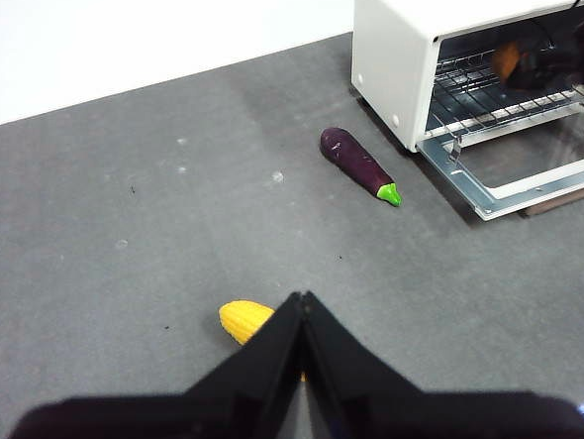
Depth-wise, the point at (288, 139) exceeds the point at (285, 395) by 0.62 m.
Seen from the camera, of the point at (574, 382) and the point at (311, 325) the further one is the point at (574, 382).
From the lens, the point at (450, 302) is about 0.50 m away.
Comparing the point at (209, 37) and the point at (422, 195), the smaller distance from the camera belongs to the point at (422, 195).
The distance of the point at (288, 139) from the point at (422, 195) is about 0.23 m.
The 3D distance between the point at (285, 395) and the point at (209, 37) comes to 0.84 m.
